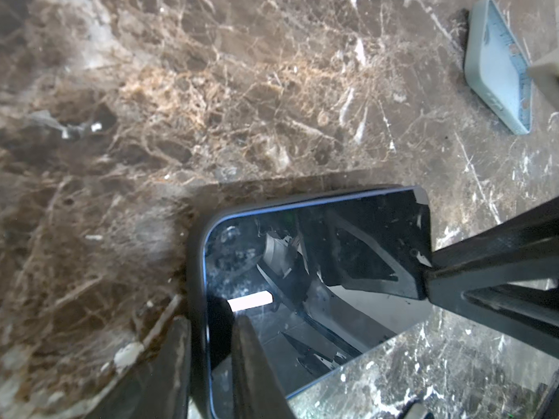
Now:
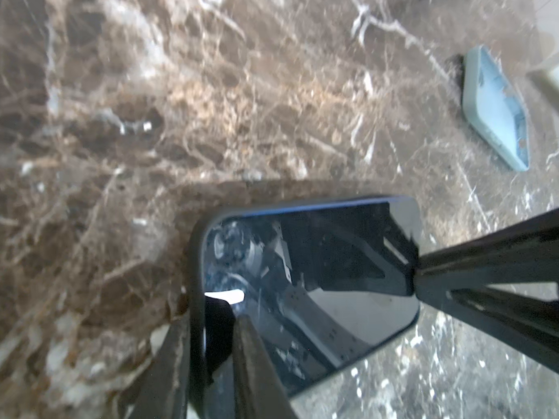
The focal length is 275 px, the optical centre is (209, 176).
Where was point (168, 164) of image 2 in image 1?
[124, 168]
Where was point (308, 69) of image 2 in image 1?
[290, 40]
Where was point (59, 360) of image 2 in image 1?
[9, 396]
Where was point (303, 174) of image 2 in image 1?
[285, 163]
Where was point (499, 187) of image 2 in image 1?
[498, 154]
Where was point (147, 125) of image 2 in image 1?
[96, 126]
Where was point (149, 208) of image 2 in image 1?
[105, 221]
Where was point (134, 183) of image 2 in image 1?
[84, 195]
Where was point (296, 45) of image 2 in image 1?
[276, 13]
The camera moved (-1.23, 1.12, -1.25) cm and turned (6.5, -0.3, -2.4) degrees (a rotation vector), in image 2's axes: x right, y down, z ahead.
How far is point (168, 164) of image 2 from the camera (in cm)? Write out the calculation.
Same point in image 1: (124, 168)
Lens distortion: small
Corrected for the turn = (124, 168) rotated by (-6.5, 0.3, 2.4) degrees = (125, 196)
Disparity in x = 125 - 168 = -43 px
Pixels from centre = 125 - 209 = -84 px
Depth = (focal length * move right - pixels from centre * move ahead) / disparity = (275 * (-1.23) - (-84) * (-1.25)) / (-43) = (-338.25 - 105) / (-43) = -443.25 / (-43) = 10.3 cm
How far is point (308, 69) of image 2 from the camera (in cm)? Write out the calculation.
Same point in image 1: (290, 40)
Lens distortion: small, but non-square pixels can throw off triangulation
Depth by eye: about 15.1 cm
